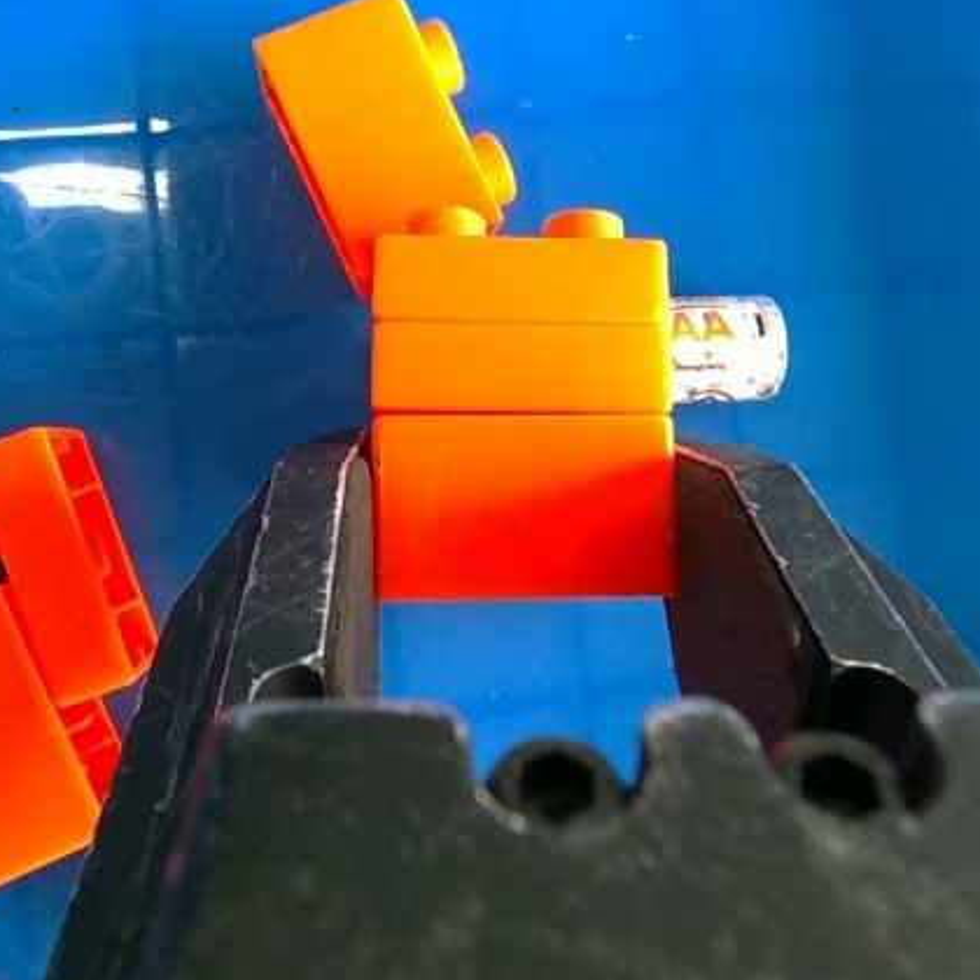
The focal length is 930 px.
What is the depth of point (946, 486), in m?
0.14
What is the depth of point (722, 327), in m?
0.11
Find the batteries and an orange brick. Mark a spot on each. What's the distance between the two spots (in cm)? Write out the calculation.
Batteries: pixel (731, 351), depth ≈ 11.4 cm
Orange brick: pixel (523, 360), depth ≈ 9.7 cm
Gap in the image plane ≈ 2.7 cm
Depth gap = 11.4 − 9.7 = 1.7 cm
Distance = √(gap in the image plane² + depth gap²) = √(2.7² + 1.7²) = 3.2 cm
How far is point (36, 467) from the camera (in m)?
0.11
